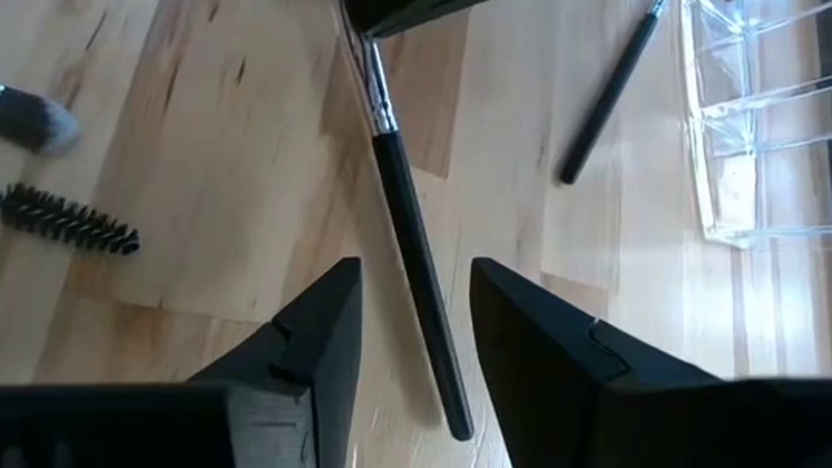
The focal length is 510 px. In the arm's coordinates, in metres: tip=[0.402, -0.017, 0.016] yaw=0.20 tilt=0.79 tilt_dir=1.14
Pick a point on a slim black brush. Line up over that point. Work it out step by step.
Slim black brush: at (400, 227)
Where the gripper would land: (366, 284)
Offset right in the picture ≈ 0.006 m
Offset up in the picture ≈ 0.015 m
Picture right, in the arm's axes = (cos(yaw), sin(yaw)) = (cos(0.20), sin(0.20)) = (0.980, 0.199)
Picture up, in the arm's axes = (-sin(yaw), cos(yaw)) = (-0.199, 0.980)
Move = offset right * picture right + offset up * picture up = 0.006 * (0.980, 0.199) + 0.015 * (-0.199, 0.980) = (0.003, 0.016) m
Target = tip + move = (0.402, -0.017) + (0.003, 0.016) = (0.405, -0.001) m
Distance to move = sqrt(0.003^2 + 0.016^2) = 0.016 m
Already lined up (within 0.02 m)? 0.016 < 0.02, so yes
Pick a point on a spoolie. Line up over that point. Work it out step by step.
Spoolie: at (68, 221)
Where the gripper would land: (366, 284)
Offset right in the picture ≈ -0.069 m
Offset up in the picture ≈ 0.009 m
Picture right, in the arm's axes = (cos(yaw), sin(yaw)) = (cos(0.20), sin(0.20)) = (0.980, 0.199)
Picture up, in the arm's axes = (-sin(yaw), cos(yaw)) = (-0.199, 0.980)
Move = offset right * picture right + offset up * picture up = -0.069 * (0.980, 0.199) + 0.009 * (-0.199, 0.980) = (-0.069, -0.005) m
Target = tip + move = (0.402, -0.017) + (-0.069, -0.005) = (0.333, -0.022) m
Distance to move = sqrt((-0.069)^2 + (-0.005)^2) = 0.069 m
Already lined up (within 0.02 m)? 0.069 >= 0.02, so no
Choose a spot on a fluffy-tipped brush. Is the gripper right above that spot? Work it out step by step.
Fluffy-tipped brush: at (20, 113)
Where the gripper would land: (366, 284)
Offset right in the picture ≈ -0.079 m
Offset up in the picture ≈ 0.028 m
Picture right, in the arm's axes = (cos(yaw), sin(yaw)) = (cos(0.20), sin(0.20)) = (0.980, 0.199)
Picture up, in the arm's axes = (-sin(yaw), cos(yaw)) = (-0.199, 0.980)
Move = offset right * picture right + offset up * picture up = -0.079 * (0.980, 0.199) + 0.028 * (-0.199, 0.980) = (-0.083, 0.012) m
Target = tip + move = (0.402, -0.017) + (-0.083, 0.012) = (0.319, -0.005) m
Distance to move = sqrt((-0.083)^2 + 0.012^2) = 0.084 m
Lined up (within 0.02 m)? 0.084 >= 0.02, so no
